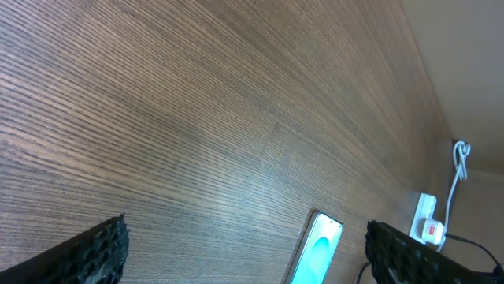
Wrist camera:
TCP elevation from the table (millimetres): 105
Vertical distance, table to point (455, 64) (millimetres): 49
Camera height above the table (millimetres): 173
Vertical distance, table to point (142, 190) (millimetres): 0
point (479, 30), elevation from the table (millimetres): 88
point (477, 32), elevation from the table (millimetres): 86
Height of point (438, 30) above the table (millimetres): 38
